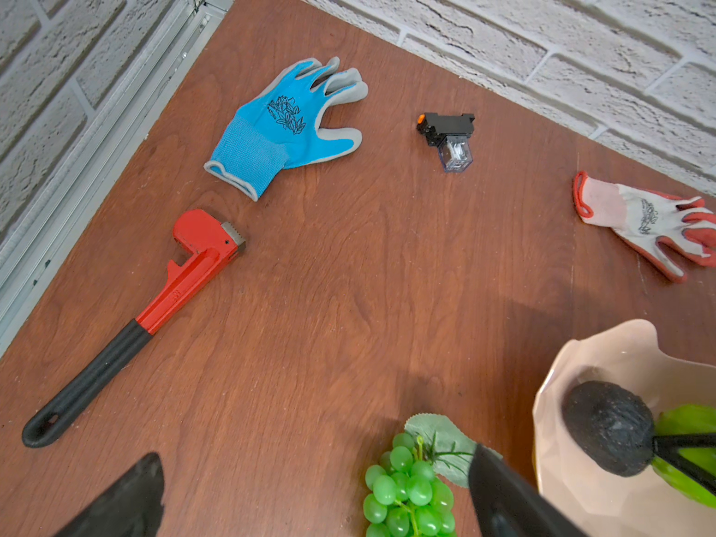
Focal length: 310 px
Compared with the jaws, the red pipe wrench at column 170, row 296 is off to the left.
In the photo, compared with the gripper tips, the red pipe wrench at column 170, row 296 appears higher.
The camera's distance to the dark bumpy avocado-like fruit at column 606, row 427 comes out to 27 cm.
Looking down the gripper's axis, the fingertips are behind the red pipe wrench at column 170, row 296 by 18 cm.
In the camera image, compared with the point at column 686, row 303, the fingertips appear lower.
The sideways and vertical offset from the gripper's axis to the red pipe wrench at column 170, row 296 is 13 cm to the left and 5 cm down.
